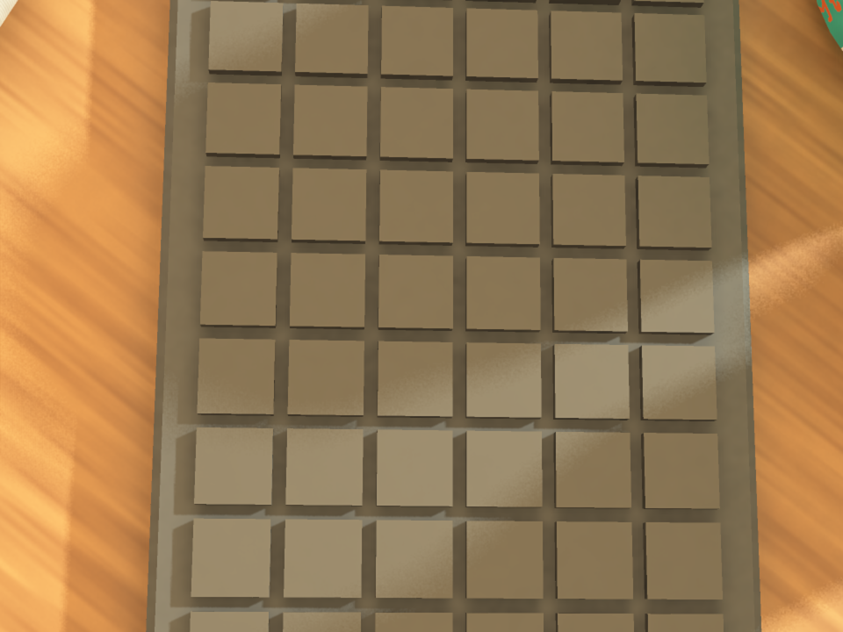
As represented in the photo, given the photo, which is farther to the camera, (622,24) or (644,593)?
(622,24)

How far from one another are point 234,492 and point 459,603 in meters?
0.053

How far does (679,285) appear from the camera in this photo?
12.99 inches

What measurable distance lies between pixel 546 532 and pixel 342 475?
45mm

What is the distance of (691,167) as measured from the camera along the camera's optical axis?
13.30 inches

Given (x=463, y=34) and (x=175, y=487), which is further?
(x=463, y=34)

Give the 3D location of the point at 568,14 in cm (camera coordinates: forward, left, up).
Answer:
(34.0, -3.3, 6.8)

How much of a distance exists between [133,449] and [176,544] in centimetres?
2.8

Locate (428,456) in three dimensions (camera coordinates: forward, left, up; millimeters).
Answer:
(320, -2, -30)

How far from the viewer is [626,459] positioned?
1.057 ft

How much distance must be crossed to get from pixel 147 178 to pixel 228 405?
6.0 centimetres

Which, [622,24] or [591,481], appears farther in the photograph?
[622,24]

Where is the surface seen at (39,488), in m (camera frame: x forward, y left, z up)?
(0.330, 0.083, -0.038)

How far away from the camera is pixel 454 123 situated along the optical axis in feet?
1.105

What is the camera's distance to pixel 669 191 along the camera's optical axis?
1.095ft

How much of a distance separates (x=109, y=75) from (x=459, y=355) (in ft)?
0.344

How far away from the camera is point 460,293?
33.0cm

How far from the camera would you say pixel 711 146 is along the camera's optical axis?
1.114 ft

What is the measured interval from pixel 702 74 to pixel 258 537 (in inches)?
5.58

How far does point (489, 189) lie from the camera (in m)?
0.331

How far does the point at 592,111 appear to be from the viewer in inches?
13.23
